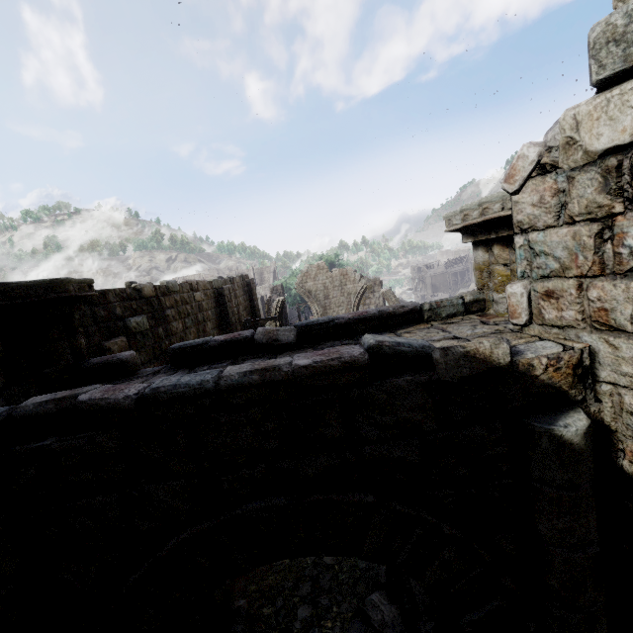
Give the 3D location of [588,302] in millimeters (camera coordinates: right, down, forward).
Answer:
(2107, -111, 2447)

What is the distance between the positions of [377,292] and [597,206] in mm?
32518

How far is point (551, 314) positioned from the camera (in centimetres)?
272

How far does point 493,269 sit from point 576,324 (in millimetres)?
1423

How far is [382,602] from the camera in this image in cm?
502

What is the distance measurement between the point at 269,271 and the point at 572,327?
74449 mm

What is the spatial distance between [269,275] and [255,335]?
7252 cm

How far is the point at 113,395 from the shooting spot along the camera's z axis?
7.80ft

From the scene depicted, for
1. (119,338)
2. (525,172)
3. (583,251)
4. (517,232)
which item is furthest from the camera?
(119,338)

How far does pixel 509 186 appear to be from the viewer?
9.12 feet

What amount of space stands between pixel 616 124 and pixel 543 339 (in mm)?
1593

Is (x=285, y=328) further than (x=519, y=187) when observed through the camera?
Yes

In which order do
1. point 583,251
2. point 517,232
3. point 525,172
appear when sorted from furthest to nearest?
point 517,232, point 525,172, point 583,251

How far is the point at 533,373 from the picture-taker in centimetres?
245

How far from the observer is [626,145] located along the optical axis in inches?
80.4

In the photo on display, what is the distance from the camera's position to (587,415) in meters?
2.38

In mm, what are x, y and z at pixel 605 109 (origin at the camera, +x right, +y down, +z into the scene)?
(1894, -1357, 2072)

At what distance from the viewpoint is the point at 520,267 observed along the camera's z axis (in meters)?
2.88

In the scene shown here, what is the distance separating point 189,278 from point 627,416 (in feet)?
230

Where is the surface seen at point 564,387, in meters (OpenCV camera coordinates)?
(1.94, 0.55, 2.47)

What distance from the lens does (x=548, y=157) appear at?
249cm

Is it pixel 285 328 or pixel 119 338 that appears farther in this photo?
pixel 119 338

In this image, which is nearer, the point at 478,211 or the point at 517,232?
the point at 517,232
